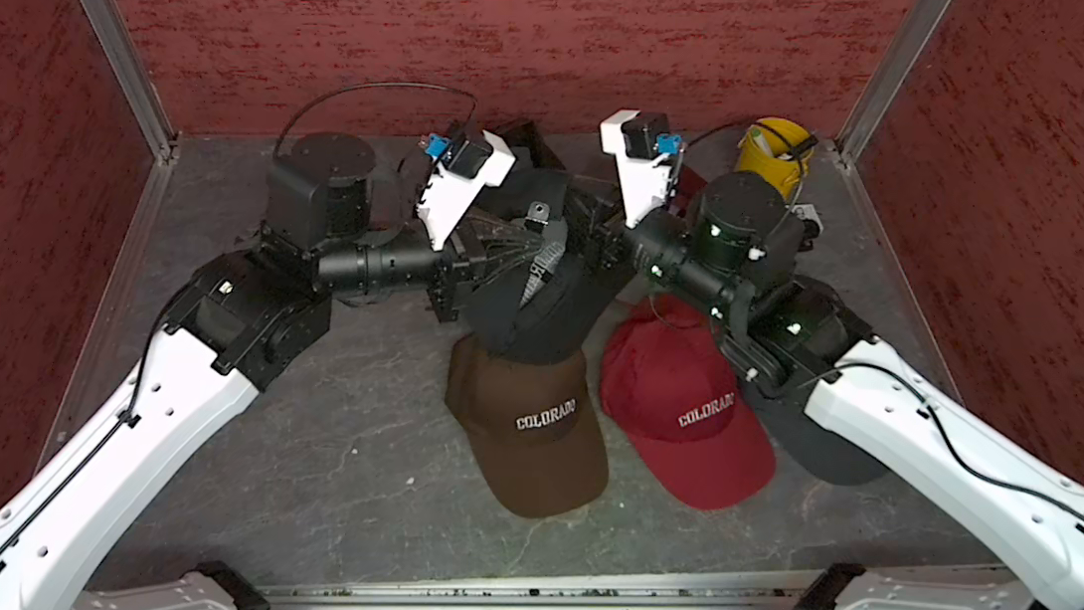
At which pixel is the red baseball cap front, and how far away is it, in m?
(679, 398), 0.854 m
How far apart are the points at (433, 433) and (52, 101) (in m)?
0.663
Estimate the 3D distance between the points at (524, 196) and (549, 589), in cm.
47.2
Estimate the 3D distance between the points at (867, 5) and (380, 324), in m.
0.853
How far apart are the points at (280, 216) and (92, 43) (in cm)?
77.1
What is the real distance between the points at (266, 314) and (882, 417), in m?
0.412
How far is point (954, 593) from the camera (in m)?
0.558
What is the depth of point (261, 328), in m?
0.455
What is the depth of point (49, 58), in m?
0.945
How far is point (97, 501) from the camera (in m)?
0.408
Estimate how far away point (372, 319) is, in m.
1.019
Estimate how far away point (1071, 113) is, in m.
0.814
